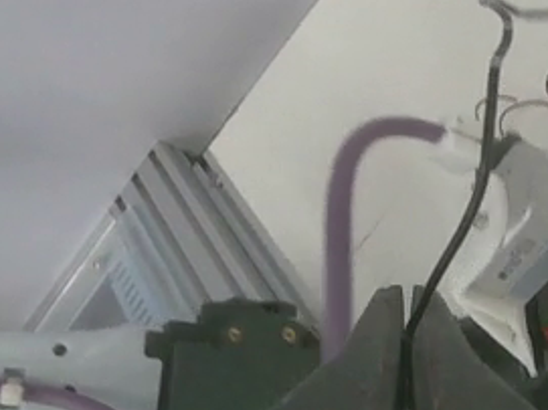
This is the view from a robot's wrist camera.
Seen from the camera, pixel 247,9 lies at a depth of 0.753 m.
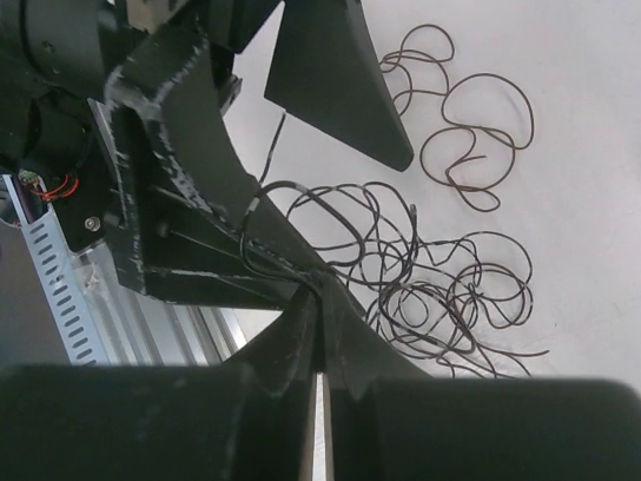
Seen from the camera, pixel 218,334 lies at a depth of 0.394 m.
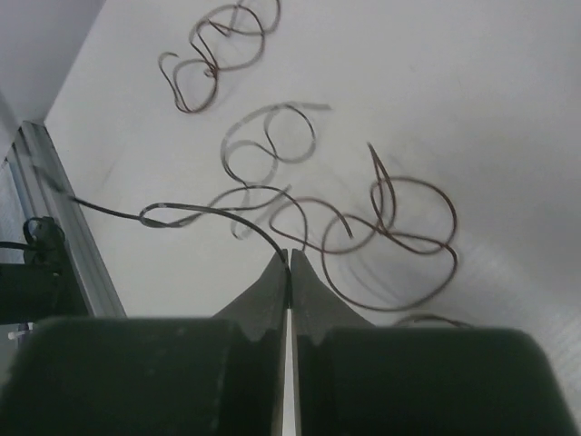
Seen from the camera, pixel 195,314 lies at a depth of 0.278 m.
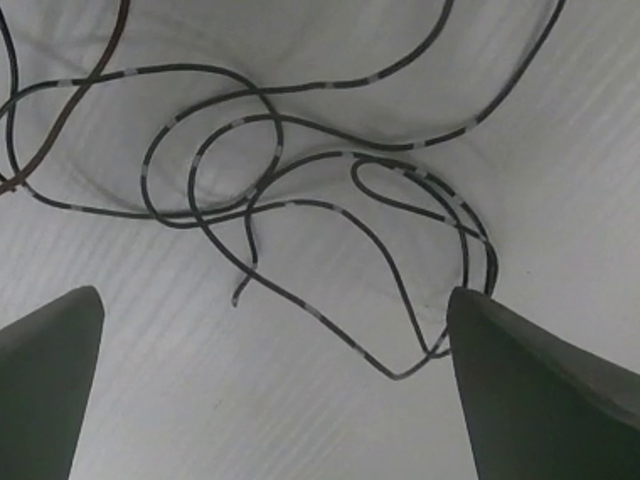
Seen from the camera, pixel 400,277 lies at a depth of 0.183 m.
